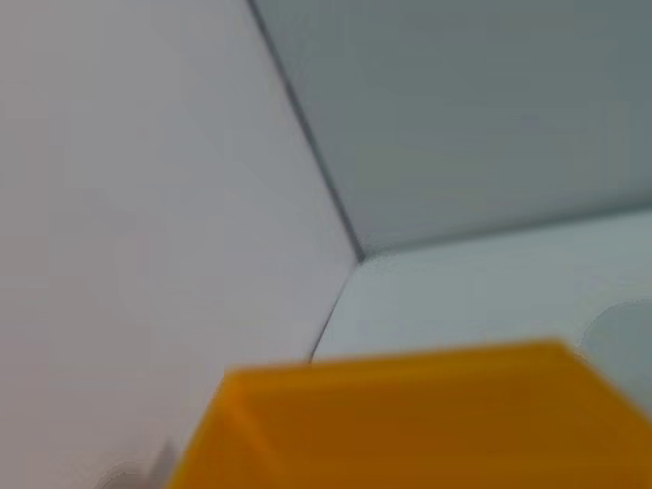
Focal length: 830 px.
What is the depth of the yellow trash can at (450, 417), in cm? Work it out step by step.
True size ≈ 21.9 cm
Edges: (204, 417), (648, 417)
Size in the image = 648 - 204 = 444 px
Distance = focal length * true size / size in the image = 830 * 21.9 / 444 = 40.9 cm
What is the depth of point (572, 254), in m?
0.63
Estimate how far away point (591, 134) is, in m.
0.62
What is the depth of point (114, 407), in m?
0.49
